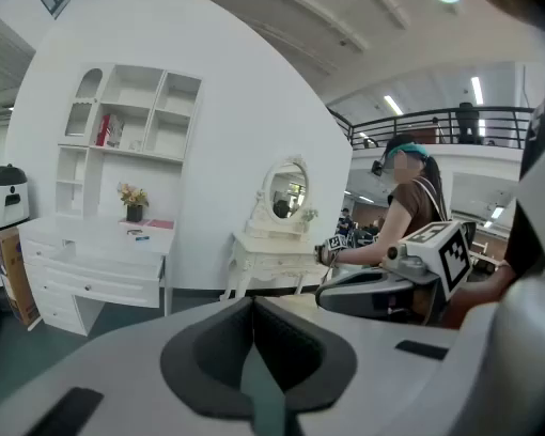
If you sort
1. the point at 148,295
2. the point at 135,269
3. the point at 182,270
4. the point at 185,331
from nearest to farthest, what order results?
the point at 185,331, the point at 148,295, the point at 135,269, the point at 182,270

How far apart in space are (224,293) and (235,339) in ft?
5.426

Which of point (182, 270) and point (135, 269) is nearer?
point (135, 269)

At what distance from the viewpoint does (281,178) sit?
65.41 inches

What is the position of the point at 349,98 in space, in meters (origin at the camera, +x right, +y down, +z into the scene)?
(2.203, -3.263, 3.727)

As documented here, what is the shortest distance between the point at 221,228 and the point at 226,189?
359 millimetres

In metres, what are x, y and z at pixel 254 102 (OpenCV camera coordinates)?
(-0.141, -1.097, 1.333)

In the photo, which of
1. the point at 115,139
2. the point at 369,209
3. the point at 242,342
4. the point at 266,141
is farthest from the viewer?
the point at 369,209

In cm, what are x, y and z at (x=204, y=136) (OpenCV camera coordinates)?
(-55.4, -69.5, 119.7)

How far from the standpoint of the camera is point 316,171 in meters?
1.809

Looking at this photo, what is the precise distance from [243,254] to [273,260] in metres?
0.236

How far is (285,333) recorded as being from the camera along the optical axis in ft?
0.238

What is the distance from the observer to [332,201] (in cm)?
206.6

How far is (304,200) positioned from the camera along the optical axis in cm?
181.1

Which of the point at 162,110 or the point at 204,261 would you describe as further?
the point at 204,261

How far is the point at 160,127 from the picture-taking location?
103.0 centimetres

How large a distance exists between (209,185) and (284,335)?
54.82 inches

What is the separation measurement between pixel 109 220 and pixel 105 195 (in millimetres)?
274

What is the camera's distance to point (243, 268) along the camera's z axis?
3.774 feet

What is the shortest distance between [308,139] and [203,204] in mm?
1317

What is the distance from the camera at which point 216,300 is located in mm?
1480

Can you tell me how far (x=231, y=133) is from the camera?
1.301 meters
